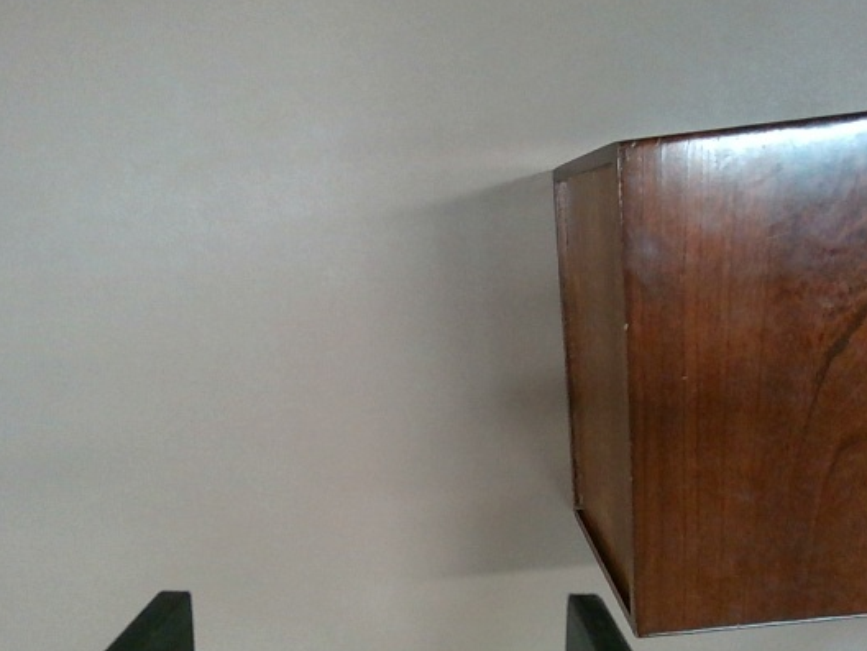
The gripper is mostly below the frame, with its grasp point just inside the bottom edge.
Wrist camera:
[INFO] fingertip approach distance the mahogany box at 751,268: 24.6 centimeters
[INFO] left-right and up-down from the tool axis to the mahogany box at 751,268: 21.9 centimeters to the right / 11.5 centimeters up
